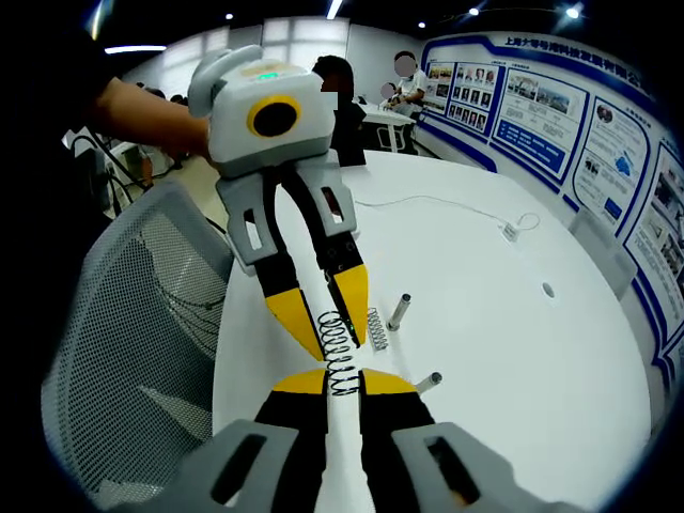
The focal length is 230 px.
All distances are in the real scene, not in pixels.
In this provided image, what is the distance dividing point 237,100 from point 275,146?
1.58 inches

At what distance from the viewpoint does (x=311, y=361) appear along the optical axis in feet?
0.740

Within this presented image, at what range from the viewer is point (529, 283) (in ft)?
1.127

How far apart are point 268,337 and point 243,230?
0.158m

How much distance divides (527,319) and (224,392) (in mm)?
449

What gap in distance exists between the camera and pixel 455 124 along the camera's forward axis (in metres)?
2.678

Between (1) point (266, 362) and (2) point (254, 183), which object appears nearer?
(2) point (254, 183)

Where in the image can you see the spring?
(338, 352)

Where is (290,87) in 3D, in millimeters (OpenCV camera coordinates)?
(-27, -85, 81)

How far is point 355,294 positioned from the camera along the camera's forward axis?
130mm

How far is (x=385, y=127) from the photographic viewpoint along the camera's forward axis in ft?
6.669

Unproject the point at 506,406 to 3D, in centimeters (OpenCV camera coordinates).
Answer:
(20.0, 17.7, 18.5)

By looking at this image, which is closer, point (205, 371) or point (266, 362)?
point (266, 362)

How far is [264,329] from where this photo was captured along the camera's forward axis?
245mm

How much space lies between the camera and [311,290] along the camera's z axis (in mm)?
295

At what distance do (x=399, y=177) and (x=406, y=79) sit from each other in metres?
2.414

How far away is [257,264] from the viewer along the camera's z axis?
127 millimetres

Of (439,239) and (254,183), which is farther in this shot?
(439,239)
